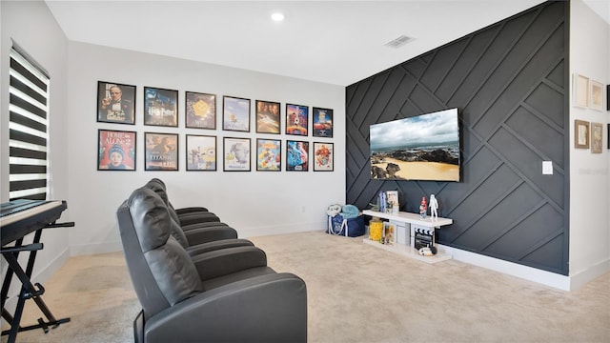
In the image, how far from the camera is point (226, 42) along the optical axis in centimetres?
376

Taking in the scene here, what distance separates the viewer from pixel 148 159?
4.10 meters

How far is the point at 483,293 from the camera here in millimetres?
2615

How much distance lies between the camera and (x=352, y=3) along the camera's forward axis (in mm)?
2879

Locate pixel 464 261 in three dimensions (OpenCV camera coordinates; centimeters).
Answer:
(195, 110, 355)

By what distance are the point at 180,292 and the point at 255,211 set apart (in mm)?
3584

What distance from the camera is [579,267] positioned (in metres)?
2.79

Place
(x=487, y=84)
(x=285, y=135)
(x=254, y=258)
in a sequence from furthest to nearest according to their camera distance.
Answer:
1. (x=285, y=135)
2. (x=487, y=84)
3. (x=254, y=258)

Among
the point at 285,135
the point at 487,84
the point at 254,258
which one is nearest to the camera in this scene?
the point at 254,258

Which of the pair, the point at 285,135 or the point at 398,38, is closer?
the point at 398,38

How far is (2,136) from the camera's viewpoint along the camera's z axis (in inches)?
80.0

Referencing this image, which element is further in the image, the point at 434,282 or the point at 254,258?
the point at 434,282

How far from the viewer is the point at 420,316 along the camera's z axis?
2205mm

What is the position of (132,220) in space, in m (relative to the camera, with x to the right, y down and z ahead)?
(-0.74, 0.21, 1.25)

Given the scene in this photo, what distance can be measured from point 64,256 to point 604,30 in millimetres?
6598

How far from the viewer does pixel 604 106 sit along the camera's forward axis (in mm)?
3125

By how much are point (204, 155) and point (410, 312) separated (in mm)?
3478

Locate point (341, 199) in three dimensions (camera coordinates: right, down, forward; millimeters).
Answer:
(718, 550, 5703)

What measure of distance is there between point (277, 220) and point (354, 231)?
1310 millimetres

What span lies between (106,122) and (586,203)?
18.4ft

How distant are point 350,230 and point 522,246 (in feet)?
7.92

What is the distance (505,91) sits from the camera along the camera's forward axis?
321 centimetres

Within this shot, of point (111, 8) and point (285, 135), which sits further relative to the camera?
point (285, 135)
